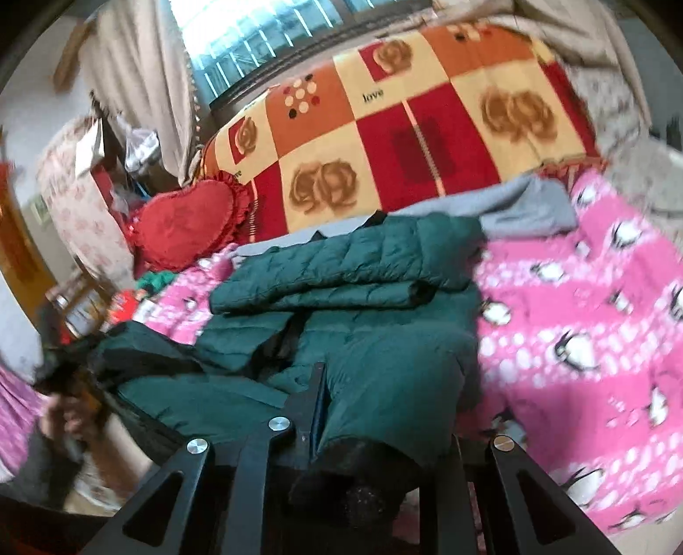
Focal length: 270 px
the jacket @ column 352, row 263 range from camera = 299mm.
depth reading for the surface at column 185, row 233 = 762mm.
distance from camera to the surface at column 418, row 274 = 256mm.
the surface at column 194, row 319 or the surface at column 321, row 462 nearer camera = The surface at column 321, row 462.
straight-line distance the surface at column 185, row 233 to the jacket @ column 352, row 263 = 703mm.
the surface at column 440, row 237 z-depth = 278mm.
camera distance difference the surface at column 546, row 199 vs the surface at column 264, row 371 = 74mm.
